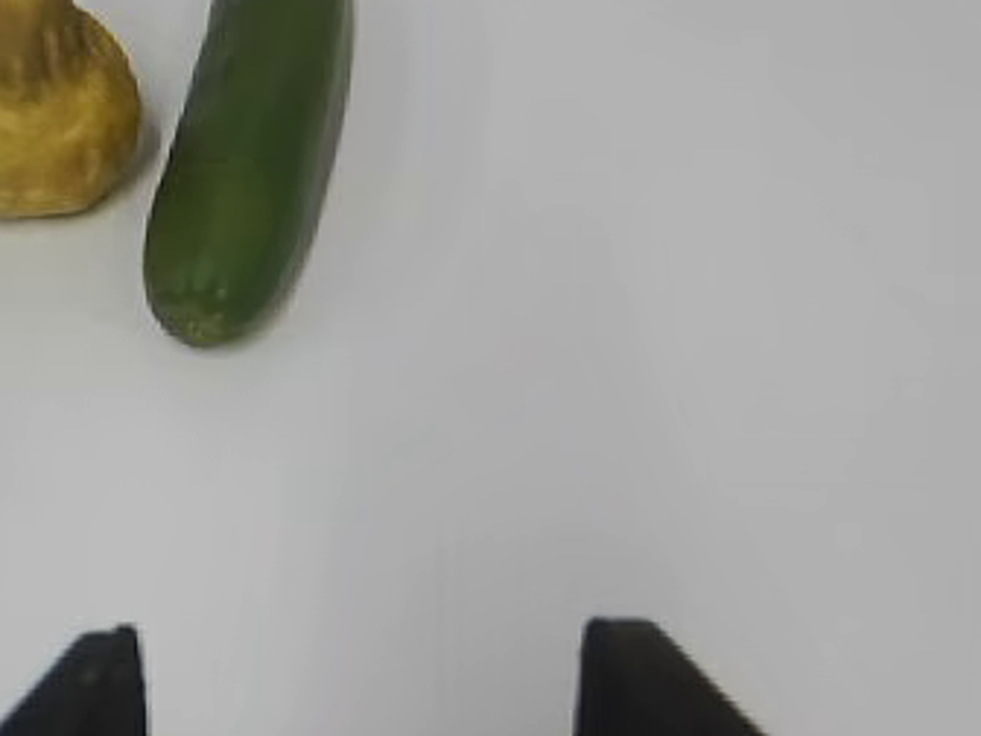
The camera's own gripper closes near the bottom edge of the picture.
### I want to know how far the cucumber near (235, 214) is from the camera.
15.2 in

### Are you pointing at the cucumber near (235, 214) closely enough that the miss is under 0.9 in? (yes/no)
no

